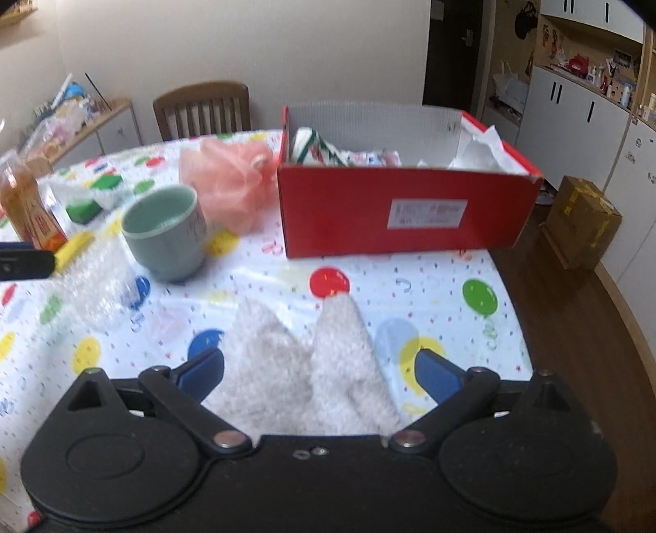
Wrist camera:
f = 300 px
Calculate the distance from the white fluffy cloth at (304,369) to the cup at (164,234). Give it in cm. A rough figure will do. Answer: 17 cm
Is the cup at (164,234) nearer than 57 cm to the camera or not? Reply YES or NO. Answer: YES
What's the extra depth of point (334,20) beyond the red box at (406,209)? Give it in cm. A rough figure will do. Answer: 58 cm
